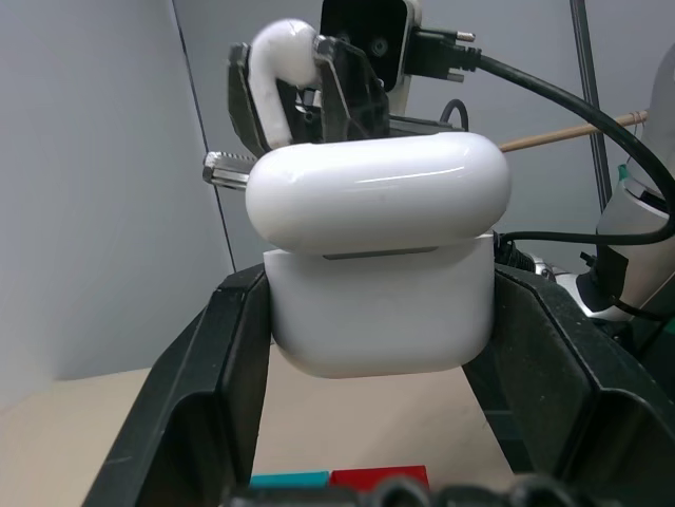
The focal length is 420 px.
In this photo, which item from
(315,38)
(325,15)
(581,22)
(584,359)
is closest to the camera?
(584,359)

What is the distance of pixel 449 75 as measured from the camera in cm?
19.6

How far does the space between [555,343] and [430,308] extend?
0.025m

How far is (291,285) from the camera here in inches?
3.38

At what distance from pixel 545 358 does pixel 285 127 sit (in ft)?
0.327

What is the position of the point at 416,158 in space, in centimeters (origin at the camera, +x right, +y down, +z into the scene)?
(1.3, -1.7, 7.1)

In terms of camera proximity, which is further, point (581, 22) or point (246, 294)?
point (581, 22)

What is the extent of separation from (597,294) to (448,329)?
304 mm

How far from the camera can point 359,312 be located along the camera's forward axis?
86mm

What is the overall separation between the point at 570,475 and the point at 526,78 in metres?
0.183

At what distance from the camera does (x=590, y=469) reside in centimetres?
6.2

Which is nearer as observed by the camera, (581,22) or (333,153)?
(333,153)

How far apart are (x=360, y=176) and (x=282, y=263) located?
1.02 inches

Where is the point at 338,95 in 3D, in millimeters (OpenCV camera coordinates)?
(0, -49, 128)

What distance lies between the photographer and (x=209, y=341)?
67 mm

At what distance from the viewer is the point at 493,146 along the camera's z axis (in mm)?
75

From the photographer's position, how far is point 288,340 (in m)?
0.089

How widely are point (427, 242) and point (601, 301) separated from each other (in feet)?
1.036

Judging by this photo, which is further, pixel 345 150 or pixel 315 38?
pixel 315 38

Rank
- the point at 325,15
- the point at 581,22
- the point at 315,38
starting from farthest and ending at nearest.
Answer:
the point at 581,22 → the point at 325,15 → the point at 315,38

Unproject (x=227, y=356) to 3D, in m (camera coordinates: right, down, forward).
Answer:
(-0.017, 0.016, 0.064)

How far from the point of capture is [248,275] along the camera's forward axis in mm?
89

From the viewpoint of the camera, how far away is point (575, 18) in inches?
39.40
